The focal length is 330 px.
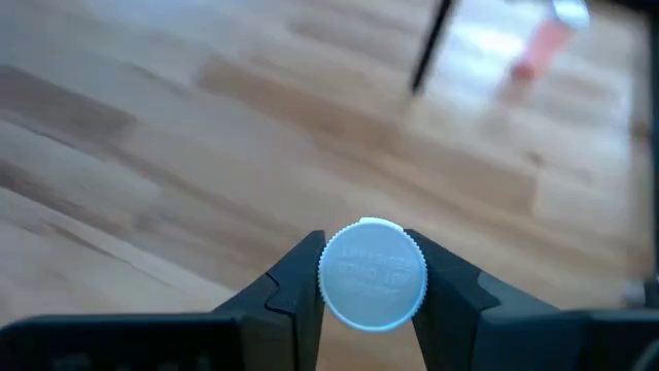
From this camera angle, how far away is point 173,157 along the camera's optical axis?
0.246 metres

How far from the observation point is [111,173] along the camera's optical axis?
0.236m

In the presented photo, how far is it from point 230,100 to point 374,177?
5.21 inches

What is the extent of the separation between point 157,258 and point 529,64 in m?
0.357

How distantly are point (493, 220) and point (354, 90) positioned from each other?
0.152m

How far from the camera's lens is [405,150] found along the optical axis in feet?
0.867

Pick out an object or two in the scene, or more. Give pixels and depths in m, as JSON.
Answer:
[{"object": "pale green medicine bottle", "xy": [373, 273], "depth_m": 0.079}]

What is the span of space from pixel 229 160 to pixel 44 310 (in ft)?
0.467

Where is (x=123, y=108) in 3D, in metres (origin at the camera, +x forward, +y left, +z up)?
(0.259, 0.167, 0.061)

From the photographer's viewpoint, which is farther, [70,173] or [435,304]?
[70,173]

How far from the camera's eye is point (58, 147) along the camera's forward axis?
0.792 ft

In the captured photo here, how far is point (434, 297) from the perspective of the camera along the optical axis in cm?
7.7

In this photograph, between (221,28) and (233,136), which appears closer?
(233,136)

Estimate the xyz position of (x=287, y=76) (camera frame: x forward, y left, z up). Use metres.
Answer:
(0.286, 0.042, 0.094)

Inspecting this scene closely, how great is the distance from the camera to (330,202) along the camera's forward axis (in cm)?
24.1

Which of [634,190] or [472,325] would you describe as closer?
[472,325]

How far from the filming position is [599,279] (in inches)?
9.21

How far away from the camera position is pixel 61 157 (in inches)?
9.39
